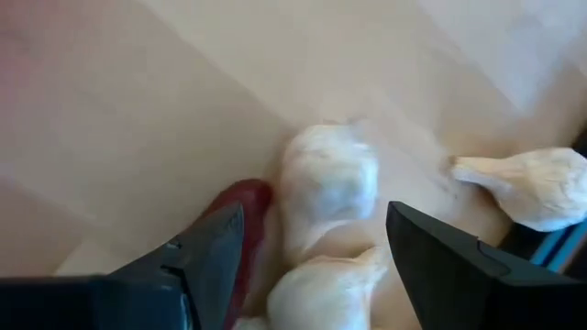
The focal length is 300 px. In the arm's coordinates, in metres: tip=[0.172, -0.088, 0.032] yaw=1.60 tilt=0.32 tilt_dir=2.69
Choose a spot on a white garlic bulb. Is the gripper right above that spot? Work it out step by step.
White garlic bulb: pixel (328, 161)
Going straight down, the gripper lands at: (314, 207)
Offset right in the picture ~ 0.005 m
Offset up in the picture ~ 0.018 m
Picture right, in the arm's axes = (cos(yaw), sin(yaw)) = (cos(1.60), sin(1.60)) = (-0.029, 1.000)
Picture up, in the arm's axes = (-sin(yaw), cos(yaw)) = (-1.000, -0.029)
Move = offset right * picture right + offset up * picture up = 0.005 * (-0.029, 1.000) + 0.018 * (-1.000, -0.029) = (-0.018, 0.004) m
Goal = tip + move = (0.172, -0.088) + (-0.018, 0.004) = (0.154, -0.084) m
Distance to move = sqrt((-0.018)**2 + 0.004**2) = 0.018 m
Lined up (within 0.02 m)? 0.018 < 0.02, so yes
